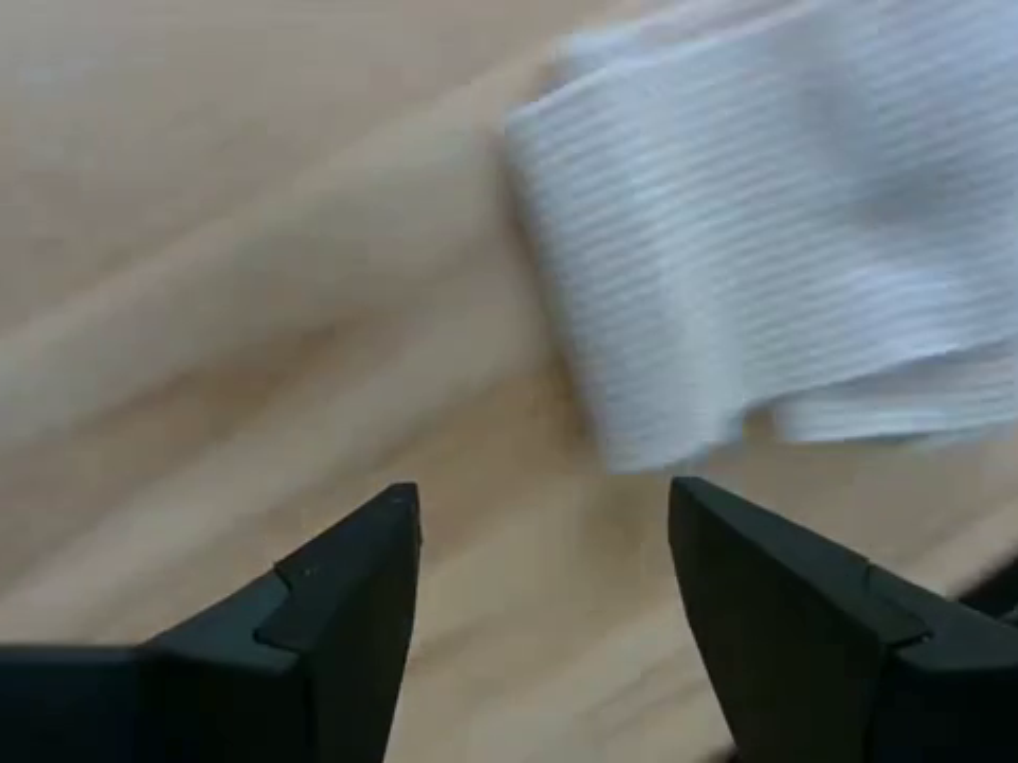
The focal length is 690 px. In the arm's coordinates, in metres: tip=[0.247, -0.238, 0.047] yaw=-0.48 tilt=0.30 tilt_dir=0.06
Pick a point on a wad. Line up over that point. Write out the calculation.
Wad: pixel (811, 234)
Where the gripper would land: (464, 429)
Gap right in the picture ≈ 0.074 m
Gap up in the picture ≈ 0.044 m
Picture right, in the arm's axes = (cos(yaw), sin(yaw)) = (cos(-0.48), sin(-0.48)) = (0.887, -0.462)
Picture up, in the arm's axes = (-sin(yaw), cos(yaw)) = (0.462, 0.887)
Move = gap right · picture right + gap up · picture up = 0.074 · (0.887, -0.462) + 0.044 · (0.462, 0.887) = (0.086, 0.005) m
Target = tip + move = (0.247, -0.238) + (0.086, 0.005) = (0.333, -0.233) m
Distance to move = √(0.086² + 0.005²) = 0.086 m
Lined up to begin with (within 0.02 m)? 0.086 ≥ 0.02, so no
